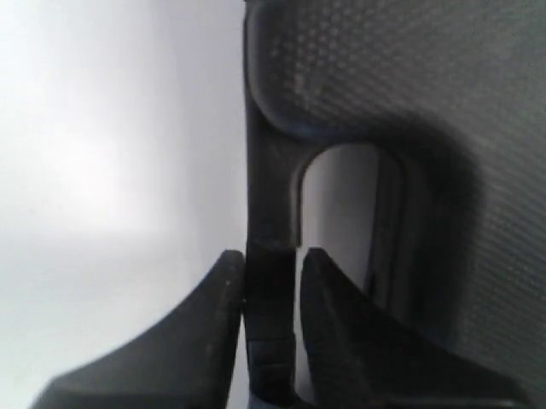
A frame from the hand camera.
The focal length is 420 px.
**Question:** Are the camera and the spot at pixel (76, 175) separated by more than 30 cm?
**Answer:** No

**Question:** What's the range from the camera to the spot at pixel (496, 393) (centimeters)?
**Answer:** Approx. 5.5 cm

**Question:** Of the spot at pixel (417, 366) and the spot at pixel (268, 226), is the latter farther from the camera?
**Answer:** Yes

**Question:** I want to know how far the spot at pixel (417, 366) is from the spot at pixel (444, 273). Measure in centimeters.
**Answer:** Approx. 3.2 cm

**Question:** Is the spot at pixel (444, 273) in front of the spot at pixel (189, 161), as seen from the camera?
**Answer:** Yes

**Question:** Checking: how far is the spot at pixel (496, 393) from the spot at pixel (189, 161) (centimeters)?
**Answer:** Approx. 11.1 cm

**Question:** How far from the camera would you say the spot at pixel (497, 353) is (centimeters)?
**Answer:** Approx. 9.5 cm

